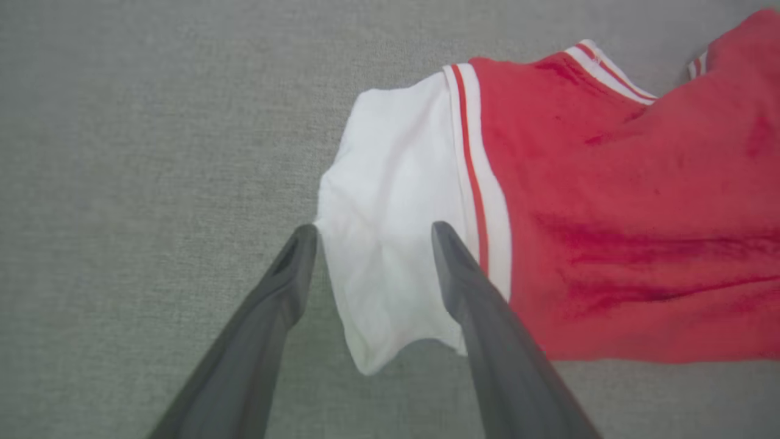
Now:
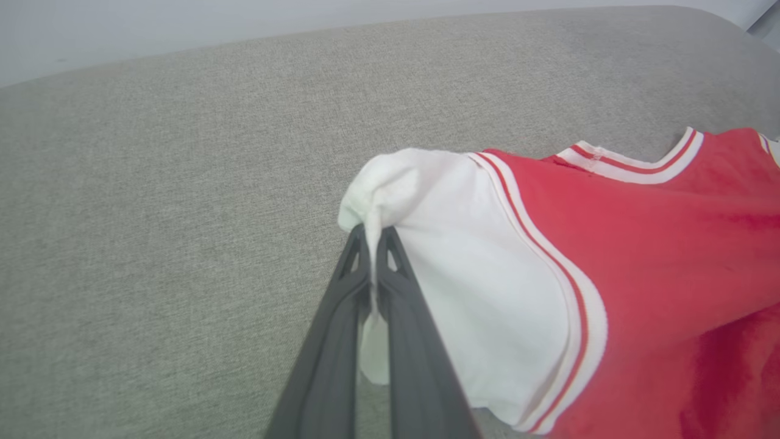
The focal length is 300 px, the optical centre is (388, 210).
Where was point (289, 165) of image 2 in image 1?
out of view
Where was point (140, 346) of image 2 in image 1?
[300, 64]
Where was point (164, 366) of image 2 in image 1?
[317, 81]
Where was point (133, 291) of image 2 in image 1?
[299, 31]
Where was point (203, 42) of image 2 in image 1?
out of view
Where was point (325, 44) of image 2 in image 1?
out of view
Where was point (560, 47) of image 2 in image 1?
out of view
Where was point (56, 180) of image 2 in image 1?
out of view
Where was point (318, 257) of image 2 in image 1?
[451, 53]
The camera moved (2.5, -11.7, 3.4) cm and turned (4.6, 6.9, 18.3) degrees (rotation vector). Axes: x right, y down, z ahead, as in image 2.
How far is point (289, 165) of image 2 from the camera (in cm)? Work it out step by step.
Same point in image 1: out of view, so can't triangulate
Depth ≈ 19.9 cm
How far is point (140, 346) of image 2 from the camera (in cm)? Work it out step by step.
Same point in image 1: (300, 64)
Lens distortion: too large to triangulate
Depth ≈ 14.2 cm
